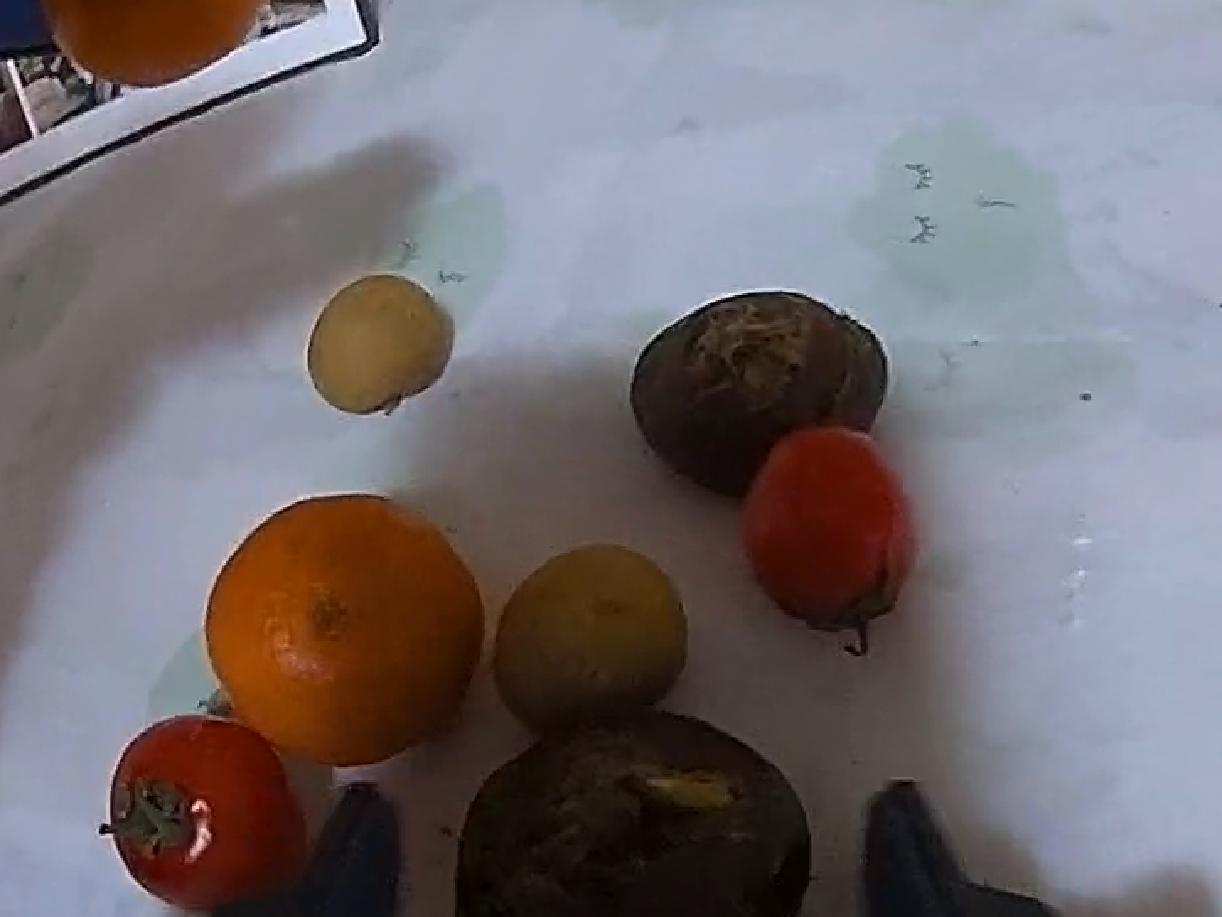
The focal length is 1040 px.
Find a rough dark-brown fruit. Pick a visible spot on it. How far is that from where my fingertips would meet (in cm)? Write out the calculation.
Where the fingertips would meet: pixel (631, 833), depth ≈ 12.9 cm
Rough dark-brown fruit: pixel (637, 860), depth ≈ 10.9 cm
Forward = object depth − fingertip depth = 10.9 − 12.9 = -2.0 cm
Right of the fingertips ≈ 0.1 cm
Down from the fingertips ≈ -0.3 cm
Distance = √(forward² + right² + down²) = √((-2.0)² + 0.1² + (-0.3)²) = 2.0 cm
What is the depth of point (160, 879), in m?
0.122
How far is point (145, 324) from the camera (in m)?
0.257
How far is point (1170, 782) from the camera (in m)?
0.121
